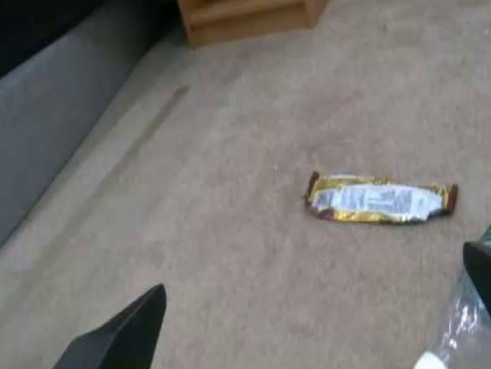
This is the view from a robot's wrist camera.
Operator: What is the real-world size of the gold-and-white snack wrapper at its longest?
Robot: 198 millimeters
